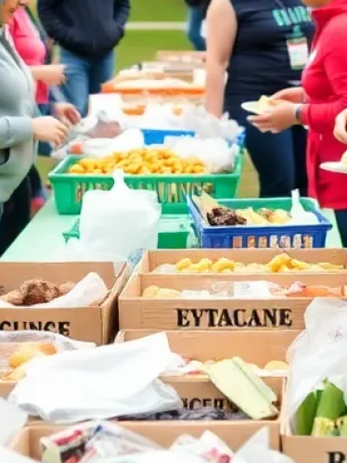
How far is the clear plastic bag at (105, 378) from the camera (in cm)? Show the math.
Edges: (10, 395), (174, 363)
Real size ≈ 31.4 cm
Apparent size = √((174 - 10)² + (395 - 363)²) = 167 px
Focal length ≈ 1180 px
Distance = focal length · real size / apparent size = 1180 · 31.4 / 167 = 221.9 cm
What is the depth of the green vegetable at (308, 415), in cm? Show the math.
Edges: (314, 390), (303, 435)
Real size ≈ 8.4 cm
Apparent size = √((314 - 303)² + (435 - 390)²) = 46 px
Distance = focal length · real size / apparent size = 1180 · 8.4 / 46 = 215.5 cm
